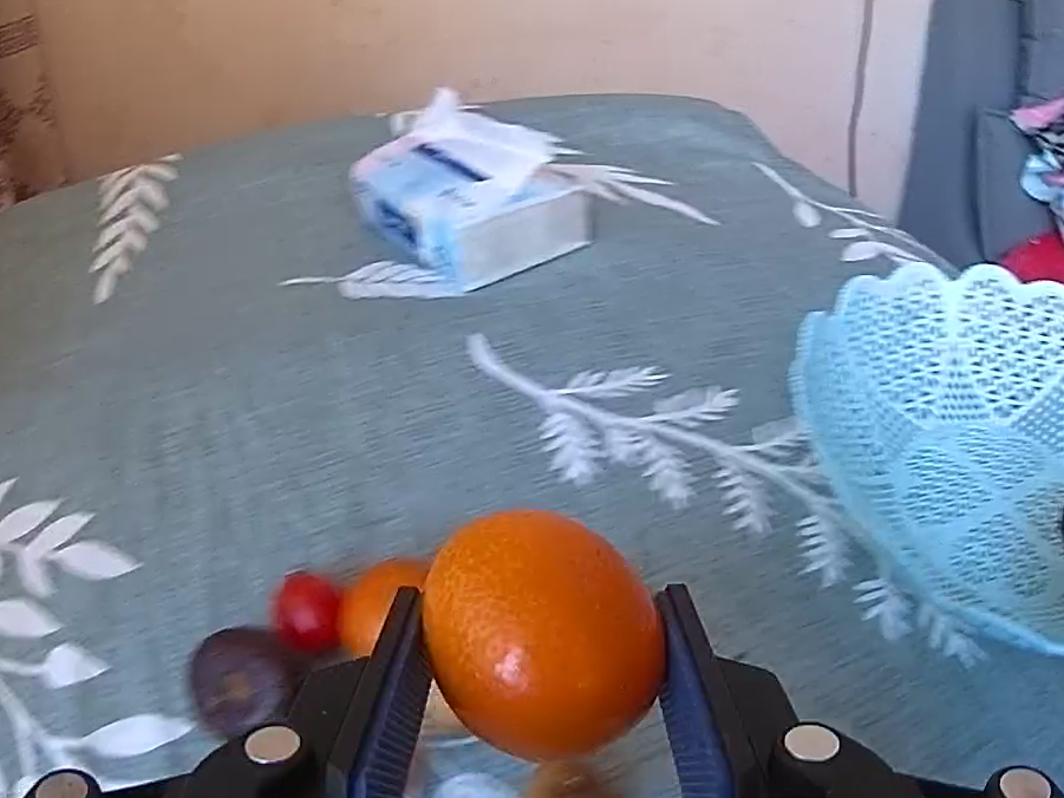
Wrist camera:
Prompt: Am I right that the round orange citrus fruit @ column 539, row 619 is wider than 7 centimeters? True or false?
Response: false

Prompt: Depth to the dark fruit @ column 243, row 677, please. Round it. Tell me briefly.
Response: Approximately 20 centimeters.

Prompt: How far are the small orange @ column 361, row 592 and the tissue box @ column 474, row 229 from each other? Round it. Answer in a sentence.
Response: I get 22 centimeters.

Prompt: Do you think the small orange @ column 361, row 592 or the tissue box is closer to the camera? Tell me briefly.
Response: the small orange

